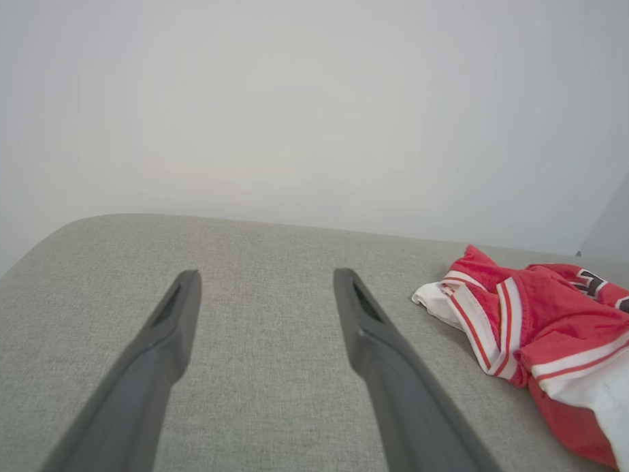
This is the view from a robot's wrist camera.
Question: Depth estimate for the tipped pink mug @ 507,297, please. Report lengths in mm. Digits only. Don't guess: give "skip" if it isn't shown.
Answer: skip

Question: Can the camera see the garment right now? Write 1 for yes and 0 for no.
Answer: 1

